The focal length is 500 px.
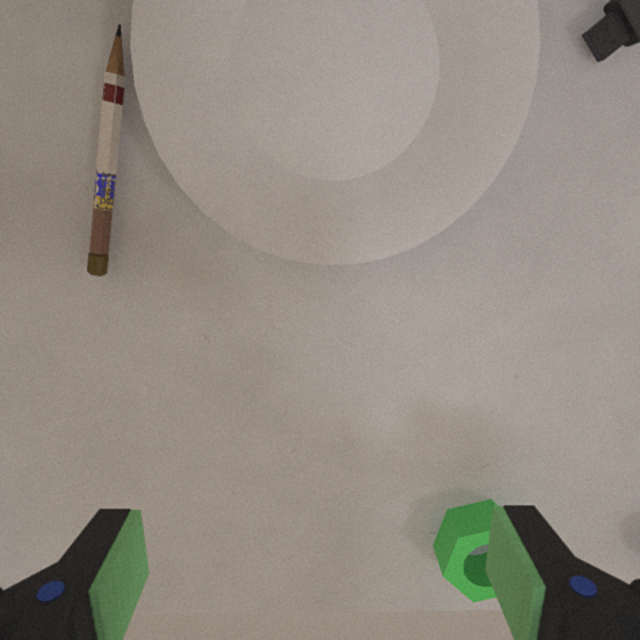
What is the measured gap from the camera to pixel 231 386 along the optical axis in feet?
0.75

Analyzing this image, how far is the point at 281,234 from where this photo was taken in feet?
0.63

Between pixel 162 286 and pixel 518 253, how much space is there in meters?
0.15

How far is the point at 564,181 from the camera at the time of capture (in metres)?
0.20

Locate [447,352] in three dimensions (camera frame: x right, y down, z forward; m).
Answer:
(0.057, 0.015, 0.224)

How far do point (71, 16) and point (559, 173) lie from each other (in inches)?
7.70

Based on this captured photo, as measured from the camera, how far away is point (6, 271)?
8.29 inches

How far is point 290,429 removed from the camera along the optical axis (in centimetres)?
23.4

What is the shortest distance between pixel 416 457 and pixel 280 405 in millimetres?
70

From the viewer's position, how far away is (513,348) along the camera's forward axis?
0.22 m

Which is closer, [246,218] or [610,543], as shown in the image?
[246,218]

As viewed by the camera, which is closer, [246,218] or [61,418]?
[246,218]

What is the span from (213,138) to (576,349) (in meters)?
0.18

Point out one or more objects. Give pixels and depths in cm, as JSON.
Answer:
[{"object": "plug", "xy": [614, 29], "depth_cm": 18.1}, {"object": "pencil", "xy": [106, 159], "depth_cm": 19.1}, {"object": "nut", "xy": [462, 540], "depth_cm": 22.8}, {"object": "plate", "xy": [335, 113], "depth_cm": 19.1}]

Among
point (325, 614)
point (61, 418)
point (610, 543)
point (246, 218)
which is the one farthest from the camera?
point (325, 614)

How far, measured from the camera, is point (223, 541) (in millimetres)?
251

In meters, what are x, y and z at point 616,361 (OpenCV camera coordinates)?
(0.134, 0.019, 0.226)

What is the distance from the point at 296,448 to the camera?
23.7cm
